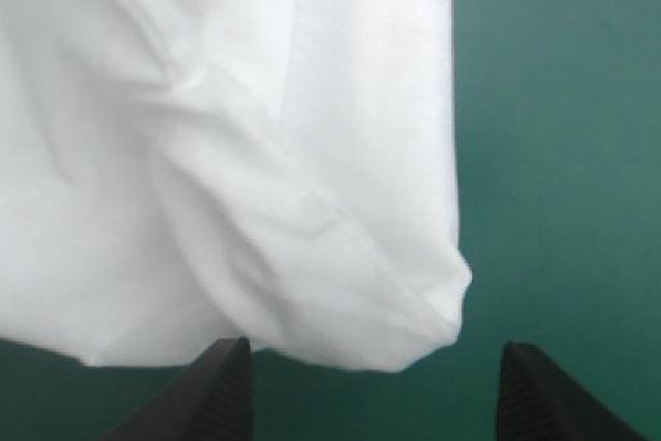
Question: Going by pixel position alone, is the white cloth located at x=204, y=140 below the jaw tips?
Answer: no

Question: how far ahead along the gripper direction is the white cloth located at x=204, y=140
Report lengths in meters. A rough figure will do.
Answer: 0.05

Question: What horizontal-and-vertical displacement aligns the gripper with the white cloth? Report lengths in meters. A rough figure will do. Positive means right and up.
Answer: [-0.04, +0.03]

